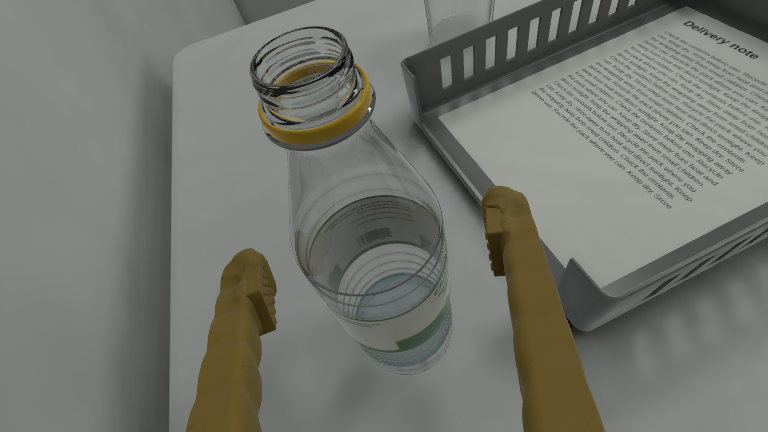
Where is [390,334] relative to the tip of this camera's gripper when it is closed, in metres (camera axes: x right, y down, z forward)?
(0.007, 0.042, 0.000)

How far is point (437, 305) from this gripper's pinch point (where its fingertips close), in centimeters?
4.1

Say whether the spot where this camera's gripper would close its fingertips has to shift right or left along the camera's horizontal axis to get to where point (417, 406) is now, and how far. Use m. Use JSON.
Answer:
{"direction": "right", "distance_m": 0.025}

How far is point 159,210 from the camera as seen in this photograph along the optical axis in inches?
16.70

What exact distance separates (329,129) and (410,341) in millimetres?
127

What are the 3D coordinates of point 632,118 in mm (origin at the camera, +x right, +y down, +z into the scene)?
(216, -85, 331)

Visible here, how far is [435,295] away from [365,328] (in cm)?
3.4

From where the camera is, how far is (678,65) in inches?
14.03

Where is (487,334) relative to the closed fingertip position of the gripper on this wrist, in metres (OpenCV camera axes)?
(0.073, 0.068, 0.082)

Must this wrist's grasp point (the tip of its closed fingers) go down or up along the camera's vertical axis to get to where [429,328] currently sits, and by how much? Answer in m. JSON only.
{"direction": "down", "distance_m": 0.044}

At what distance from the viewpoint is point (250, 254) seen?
0.161 metres

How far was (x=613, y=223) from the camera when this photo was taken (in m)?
0.279

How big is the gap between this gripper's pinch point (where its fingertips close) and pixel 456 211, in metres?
0.155

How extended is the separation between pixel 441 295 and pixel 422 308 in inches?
0.62

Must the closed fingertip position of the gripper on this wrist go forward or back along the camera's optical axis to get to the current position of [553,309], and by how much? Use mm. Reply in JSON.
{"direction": "back", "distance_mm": 84}

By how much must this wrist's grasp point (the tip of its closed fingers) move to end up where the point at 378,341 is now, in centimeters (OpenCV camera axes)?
(0.1, 4.8, 0.9)

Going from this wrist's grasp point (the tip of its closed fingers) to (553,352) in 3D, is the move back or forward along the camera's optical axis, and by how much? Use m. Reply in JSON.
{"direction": "back", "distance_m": 0.097}

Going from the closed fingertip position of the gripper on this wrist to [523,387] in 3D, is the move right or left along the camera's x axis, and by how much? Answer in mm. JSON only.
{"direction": "right", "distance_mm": 31}

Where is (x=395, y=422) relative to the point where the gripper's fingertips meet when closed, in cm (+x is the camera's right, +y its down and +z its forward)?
(1.1, 11.6, 6.2)

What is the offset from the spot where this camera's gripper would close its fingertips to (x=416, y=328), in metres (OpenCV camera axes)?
(0.019, 0.040, 0.004)
